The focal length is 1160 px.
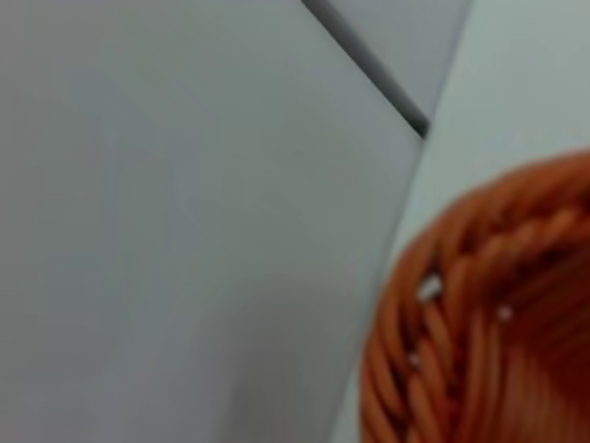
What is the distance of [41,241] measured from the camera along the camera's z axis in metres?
0.171

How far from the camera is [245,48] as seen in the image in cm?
21.5

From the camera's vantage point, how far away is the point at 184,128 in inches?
7.91

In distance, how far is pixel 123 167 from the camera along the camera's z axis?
0.614 ft

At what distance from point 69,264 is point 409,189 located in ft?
0.423

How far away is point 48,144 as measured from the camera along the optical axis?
0.554 ft

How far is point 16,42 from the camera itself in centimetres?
16.0

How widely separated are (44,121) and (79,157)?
11mm

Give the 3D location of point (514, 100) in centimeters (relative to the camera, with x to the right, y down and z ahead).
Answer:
(5.3, -3.0, 28.9)

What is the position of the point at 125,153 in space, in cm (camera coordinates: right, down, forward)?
(-2.7, -1.1, 18.6)

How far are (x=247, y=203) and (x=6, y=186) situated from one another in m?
0.069

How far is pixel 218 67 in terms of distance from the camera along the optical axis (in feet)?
0.681

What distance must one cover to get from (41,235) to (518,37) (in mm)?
161

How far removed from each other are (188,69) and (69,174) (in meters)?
0.035

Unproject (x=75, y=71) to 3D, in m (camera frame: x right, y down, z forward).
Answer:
(-0.033, -0.022, 0.171)

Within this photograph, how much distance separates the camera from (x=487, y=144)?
0.945ft

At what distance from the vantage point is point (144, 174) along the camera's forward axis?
193 millimetres
